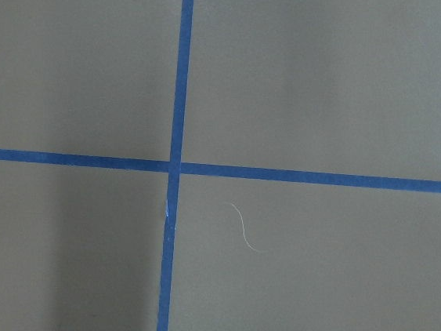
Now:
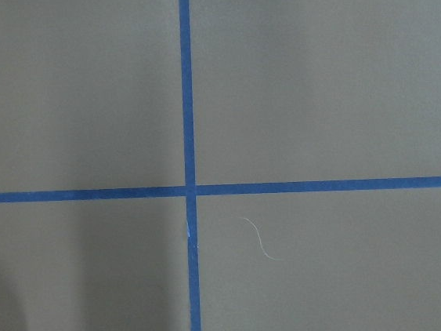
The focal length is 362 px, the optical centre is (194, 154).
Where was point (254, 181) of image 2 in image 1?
[245, 165]
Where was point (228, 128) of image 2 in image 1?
[223, 103]
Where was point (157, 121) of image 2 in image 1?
[147, 86]
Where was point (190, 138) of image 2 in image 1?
[181, 110]
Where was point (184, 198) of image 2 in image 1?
[166, 174]
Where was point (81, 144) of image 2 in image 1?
[60, 103]
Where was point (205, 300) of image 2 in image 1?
[177, 285]
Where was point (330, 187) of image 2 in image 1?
[327, 180]
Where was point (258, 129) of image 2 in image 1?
[256, 109]
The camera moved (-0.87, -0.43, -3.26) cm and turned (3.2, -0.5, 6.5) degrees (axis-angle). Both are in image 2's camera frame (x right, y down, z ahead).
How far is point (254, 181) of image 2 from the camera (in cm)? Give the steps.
Same point in image 1: (245, 165)
Lens distortion: small
With the camera's turn undone = (245, 165) rotated by (-3.2, 0.5, -6.5) degrees = (250, 179)
Disparity in x = 250 − 254 = -4 px, too small to triangulate
Depth by eye ≈ 35.7 cm
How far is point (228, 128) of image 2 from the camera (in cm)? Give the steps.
Same point in image 1: (223, 103)
Lens distortion: small
With the camera's turn undone = (223, 103) rotated by (-3.2, 0.5, -6.5) degrees = (221, 120)
Disparity in y = 120 − 128 = -8 px, too small to triangulate
Depth by eye ≈ 36.1 cm
